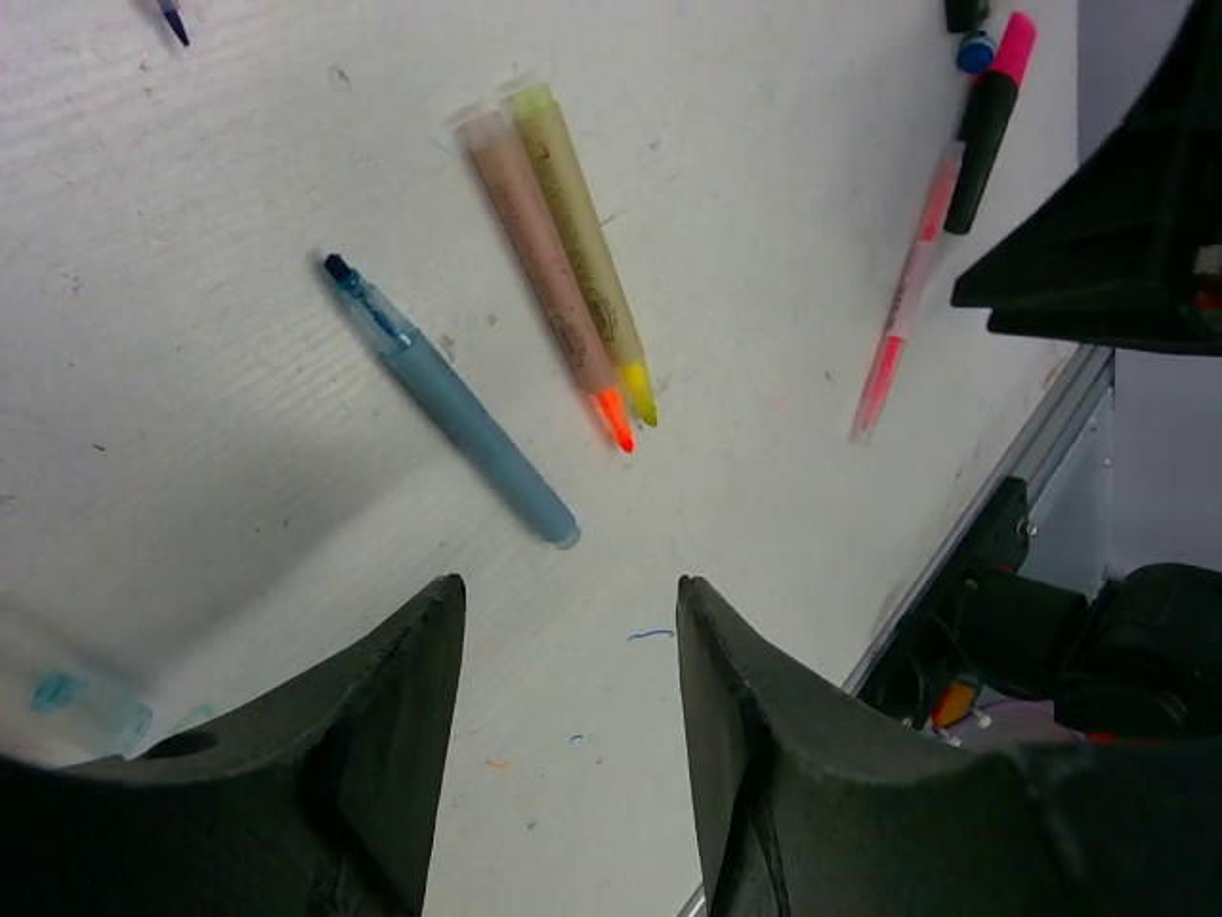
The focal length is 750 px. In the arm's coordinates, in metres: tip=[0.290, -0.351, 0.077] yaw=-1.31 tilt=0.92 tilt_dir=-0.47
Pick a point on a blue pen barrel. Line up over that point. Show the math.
Blue pen barrel: pixel (451, 405)
Spot straight below the gripper: (420, 515)
Offset right in the image ≈ 0.006 m
Offset up in the image ≈ 0.030 m
Image right, in the arm's axes = (cos(yaw), sin(yaw)) = (cos(-1.31), sin(-1.31)) = (0.258, -0.966)
Image up, in the arm's axes = (-sin(yaw), cos(yaw)) = (0.966, 0.258)
Move = offset right × image right + offset up × image up = 0.006 × (0.258, -0.966) + 0.030 × (0.966, 0.258) = (0.031, 0.002) m
New position = tip + move = (0.290, -0.351) + (0.031, 0.002) = (0.321, -0.349) m
Distance to move = √(0.031² + 0.002²) = 0.031 m
Lined up before moving (within 0.02 m)? 0.031 ≥ 0.02, so no
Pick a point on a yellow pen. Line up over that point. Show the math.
Yellow pen: pixel (537, 113)
Spot straight below the gripper: (420, 515)
Offset right in the image ≈ 0.036 m
Offset up in the image ≈ 0.104 m
Image right, in the arm's axes = (cos(yaw), sin(yaw)) = (cos(-1.31), sin(-1.31)) = (0.258, -0.966)
Image up, in the arm's axes = (-sin(yaw), cos(yaw)) = (0.966, 0.258)
Move = offset right × image right + offset up × image up = 0.036 × (0.258, -0.966) + 0.104 × (0.966, 0.258) = (0.110, -0.008) m
New position = tip + move = (0.290, -0.351) + (0.110, -0.008) = (0.400, -0.359) m
Distance to move = √(0.110² + (-0.008)²) = 0.110 m
Lined up before moving (within 0.02 m)? 0.110 ≥ 0.02, so no
